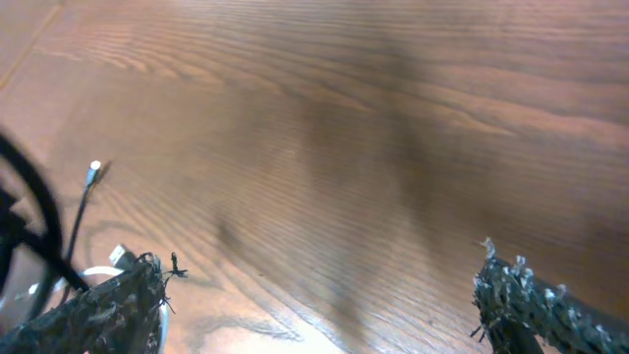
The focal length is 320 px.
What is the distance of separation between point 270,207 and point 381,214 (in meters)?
0.094

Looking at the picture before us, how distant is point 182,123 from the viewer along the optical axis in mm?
366

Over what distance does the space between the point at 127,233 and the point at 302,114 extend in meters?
0.225

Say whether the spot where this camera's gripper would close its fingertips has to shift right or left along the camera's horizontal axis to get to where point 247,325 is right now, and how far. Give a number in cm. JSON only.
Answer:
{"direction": "left", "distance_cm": 4.8}

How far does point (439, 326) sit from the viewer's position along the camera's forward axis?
185 mm

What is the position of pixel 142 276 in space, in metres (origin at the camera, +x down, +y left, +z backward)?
(0.028, 0.047, -0.088)

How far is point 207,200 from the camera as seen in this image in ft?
0.996

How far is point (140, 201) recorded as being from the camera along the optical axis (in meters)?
0.347

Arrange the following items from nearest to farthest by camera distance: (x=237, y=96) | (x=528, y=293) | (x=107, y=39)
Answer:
(x=528, y=293) → (x=237, y=96) → (x=107, y=39)

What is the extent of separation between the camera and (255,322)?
0.237 m

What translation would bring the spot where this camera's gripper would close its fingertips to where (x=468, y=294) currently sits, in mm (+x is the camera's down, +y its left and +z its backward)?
(35, -92, -91)

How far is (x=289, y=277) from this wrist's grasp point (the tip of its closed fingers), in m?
0.150

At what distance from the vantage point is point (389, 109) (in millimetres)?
255

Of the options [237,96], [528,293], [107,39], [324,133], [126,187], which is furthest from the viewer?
[107,39]

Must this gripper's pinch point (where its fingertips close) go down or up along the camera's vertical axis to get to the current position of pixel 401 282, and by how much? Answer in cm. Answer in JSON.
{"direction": "down", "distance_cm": 3.4}

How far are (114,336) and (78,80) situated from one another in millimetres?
613

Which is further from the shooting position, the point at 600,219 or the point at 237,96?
the point at 237,96

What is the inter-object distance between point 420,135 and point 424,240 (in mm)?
78

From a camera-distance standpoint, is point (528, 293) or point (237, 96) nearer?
point (528, 293)

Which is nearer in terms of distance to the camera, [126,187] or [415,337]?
[415,337]

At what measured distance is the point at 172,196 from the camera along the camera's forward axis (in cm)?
32.7

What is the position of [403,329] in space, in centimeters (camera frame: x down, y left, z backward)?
(9.4, -5.6, -19.3)

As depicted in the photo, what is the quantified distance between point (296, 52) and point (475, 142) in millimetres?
198

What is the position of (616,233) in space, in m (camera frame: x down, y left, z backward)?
(0.031, -0.162, -0.167)

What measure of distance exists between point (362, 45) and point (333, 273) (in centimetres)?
20.3

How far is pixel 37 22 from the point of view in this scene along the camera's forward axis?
2.366ft

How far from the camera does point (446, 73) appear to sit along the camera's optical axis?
0.245m
